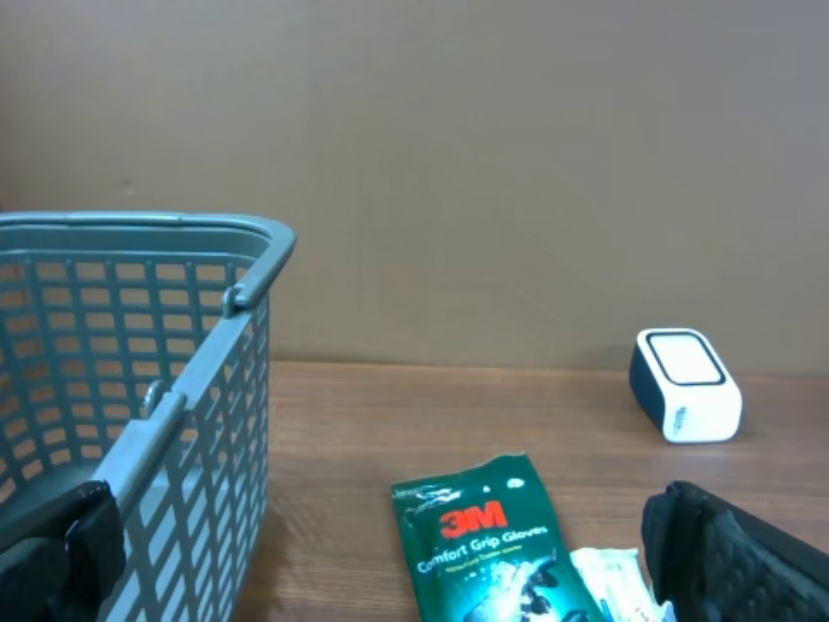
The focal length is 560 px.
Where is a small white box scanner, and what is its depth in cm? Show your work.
Location: (679, 379)
Edges: (647, 330), (718, 441)
Size in the image = √((718 − 647)² + (441 − 330)²) = 132 px
Actual size ≈ 14.5 cm
Distance from the camera = focal length × actual size ÷ size in the image = 560 × 14.5 ÷ 132 = 61.5 cm
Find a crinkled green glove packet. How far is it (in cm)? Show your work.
Location: (487, 560)
Edges: (412, 576), (562, 535)
Size in the image = √((562 − 412)² + (576 − 535)²) = 156 px
Actual size ≈ 12.7 cm
Distance from the camera = focal length × actual size ÷ size in the image = 560 × 12.7 ÷ 156 = 45.6 cm
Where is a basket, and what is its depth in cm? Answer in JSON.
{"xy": [28, 320], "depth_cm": 50.6}
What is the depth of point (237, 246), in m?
0.444
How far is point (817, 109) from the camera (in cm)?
61.6
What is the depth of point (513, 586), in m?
0.422
